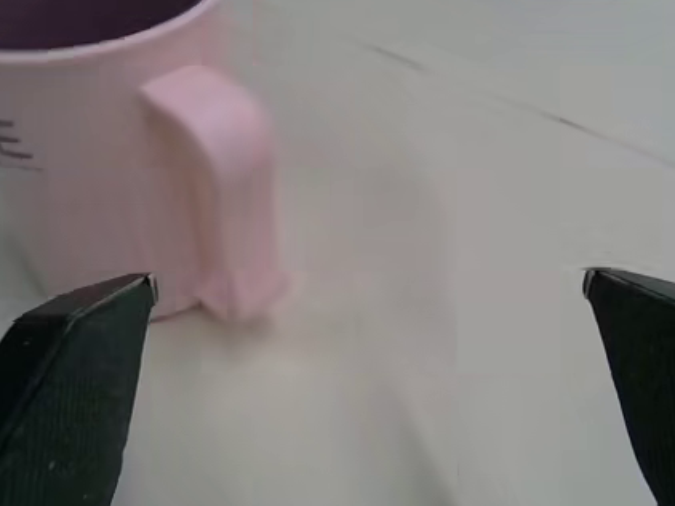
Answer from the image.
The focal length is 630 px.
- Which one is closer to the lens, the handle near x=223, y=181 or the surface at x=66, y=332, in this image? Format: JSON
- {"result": "surface at x=66, y=332"}
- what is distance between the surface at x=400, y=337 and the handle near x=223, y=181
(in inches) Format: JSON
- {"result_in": 3.2}
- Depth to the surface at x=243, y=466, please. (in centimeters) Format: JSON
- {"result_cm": 17.4}
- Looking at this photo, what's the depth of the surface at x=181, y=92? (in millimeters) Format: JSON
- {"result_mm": 149}
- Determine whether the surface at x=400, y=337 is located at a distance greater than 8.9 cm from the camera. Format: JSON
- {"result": true}
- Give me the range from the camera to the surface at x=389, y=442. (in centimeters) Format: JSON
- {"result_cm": 17.7}
